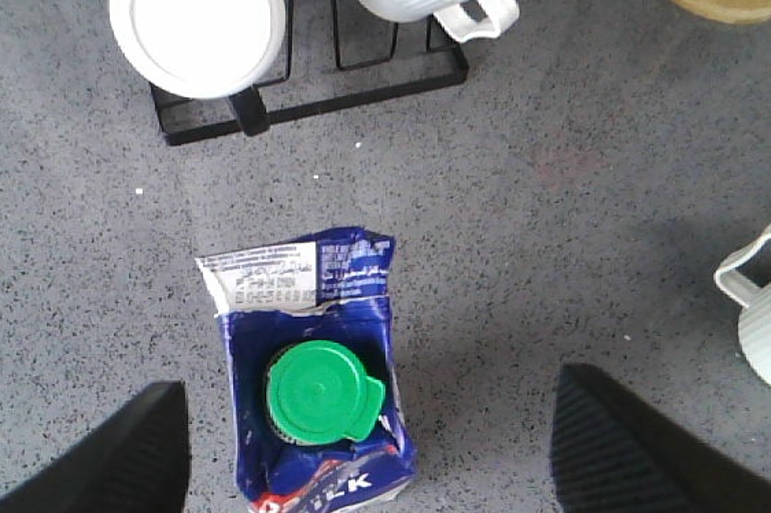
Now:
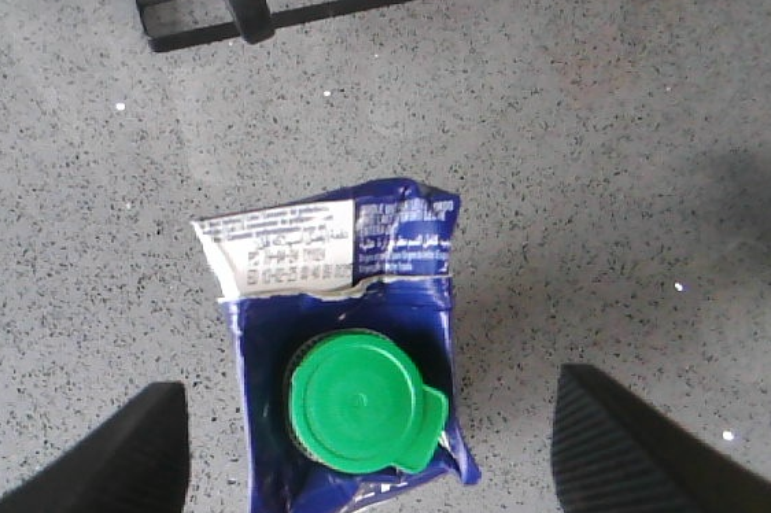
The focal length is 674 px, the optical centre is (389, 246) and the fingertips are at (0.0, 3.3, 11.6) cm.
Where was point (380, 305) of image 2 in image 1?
[337, 322]
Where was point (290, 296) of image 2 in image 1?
[267, 312]
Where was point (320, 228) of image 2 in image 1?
[290, 262]
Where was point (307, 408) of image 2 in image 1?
[280, 396]
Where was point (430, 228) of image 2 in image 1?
[372, 261]
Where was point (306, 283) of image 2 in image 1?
[280, 303]
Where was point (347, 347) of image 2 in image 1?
[310, 350]
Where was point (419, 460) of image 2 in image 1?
[362, 430]
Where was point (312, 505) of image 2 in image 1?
[285, 476]
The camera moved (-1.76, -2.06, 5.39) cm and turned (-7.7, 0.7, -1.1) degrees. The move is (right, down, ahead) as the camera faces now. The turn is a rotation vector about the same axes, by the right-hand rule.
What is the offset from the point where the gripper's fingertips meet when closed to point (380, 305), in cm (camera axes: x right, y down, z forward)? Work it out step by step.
In image 1: (337, 322)
Lens distortion: small
With the camera's turn undone = (337, 322) rotated by (7.7, -0.7, 1.1) degrees = (328, 230)
Shift in y = 230 - 305 = -75 px
Pixels from centre = 230 - 246 = -16 px
Depth = (focal length * move down - pixels from centre * move ahead) / shift = (674 * (-2.06) - (-16) * 5.39) / (-75) = (-1388.44 - (-86.24)) / (-75) = -1302.2 / (-75) = 17.4 cm
Right of the camera = (x - centre x) * depth / focal length = (380 - 389) * 17.4 / 674 = -0.2 cm
Down from the camera = (y - centre y) * depth / focal length = (305 - 246) * 17.4 / 674 = 1.5 cm
Offset = (right, down, depth) - fingertips = (-0.2, 1.5, 17.4) - (0.0, 3.3, 11.6) = (-0.2, -1.8, 5.8) cm
Between the fingers? no
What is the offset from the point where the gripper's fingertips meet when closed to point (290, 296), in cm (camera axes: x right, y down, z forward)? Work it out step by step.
In image 1: (267, 312)
Lens distortion: small
With the camera's turn undone = (267, 312) rotated by (7.7, -0.7, 1.1) degrees = (259, 219)
Shift in y = 219 - 296 = -77 px
Pixels from centre = 219 - 246 = -27 px
Depth = (focal length * move down - pixels from centre * move ahead) / shift = (674 * (-2.06) - (-27) * 5.39) / (-77) = (-1388.44 - (-145.53)) / (-77) = -1242.91 / (-77) = 16.1 cm
Right of the camera = (x - centre x) * depth / focal length = (290 - 389) * 16.1 / 674 = -2.4 cm
Down from the camera = (y - centre y) * depth / focal length = (296 - 246) * 16.1 / 674 = 1.2 cm
Offset = (right, down, depth) - fingertips = (-2.4, 1.2, 16.1) - (0.0, 3.3, 11.6) = (-2.4, -2.1, 4.5) cm
Between the fingers? no
